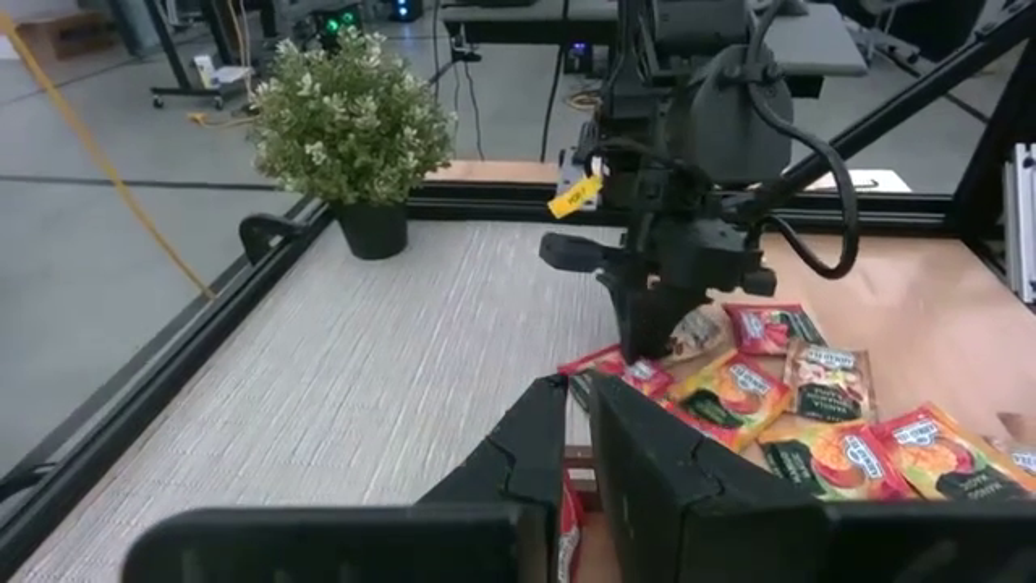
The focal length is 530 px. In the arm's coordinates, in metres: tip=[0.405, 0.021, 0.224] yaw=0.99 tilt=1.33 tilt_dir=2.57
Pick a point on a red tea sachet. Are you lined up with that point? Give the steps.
Red tea sachet: at (768, 324)
Going straight down, the gripper lands: below the picture
Offset right in the picture ≈ 0.196 m
Offset up in the picture ≈ 0.286 m
Picture right, in the arm's axes = (cos(yaw), sin(yaw)) = (cos(0.99), sin(0.99)) = (0.549, 0.836)
Picture up, in the arm's axes = (-sin(yaw), cos(yaw)) = (-0.836, 0.549)
Move = offset right * picture right + offset up * picture up = 0.196 * (0.549, 0.836) + 0.286 * (-0.836, 0.549) = (-0.131, 0.321) m
Goal = tip + move = (0.405, 0.021) + (-0.131, 0.321) = (0.274, 0.342) m
Distance to move = sqrt((-0.131)^2 + 0.321^2) = 0.347 m
Lined up (within 0.02 m)? 0.347 >= 0.02, so no
